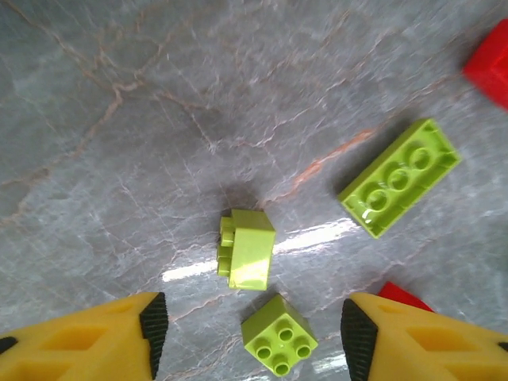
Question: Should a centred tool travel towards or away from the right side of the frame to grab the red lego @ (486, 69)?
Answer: Towards.

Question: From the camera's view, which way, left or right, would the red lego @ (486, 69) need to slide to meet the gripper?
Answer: Left.

